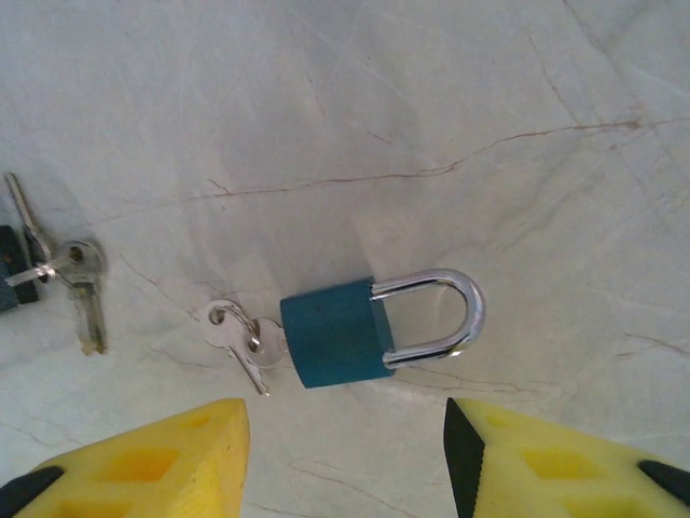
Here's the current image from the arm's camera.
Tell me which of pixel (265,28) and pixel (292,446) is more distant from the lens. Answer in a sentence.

Out of pixel (265,28) and pixel (292,446), the one further from the camera is pixel (292,446).

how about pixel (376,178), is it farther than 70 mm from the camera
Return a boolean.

True

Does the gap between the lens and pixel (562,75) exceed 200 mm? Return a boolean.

False

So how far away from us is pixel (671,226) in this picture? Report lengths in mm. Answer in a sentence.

The depth of pixel (671,226) is 86 mm.

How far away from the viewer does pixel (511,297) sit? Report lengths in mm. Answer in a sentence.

Pixel (511,297) has a depth from the camera of 98 mm.

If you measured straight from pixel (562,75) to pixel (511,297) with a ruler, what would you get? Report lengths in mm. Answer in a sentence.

The estimated distance from pixel (511,297) to pixel (562,75) is 49 mm.

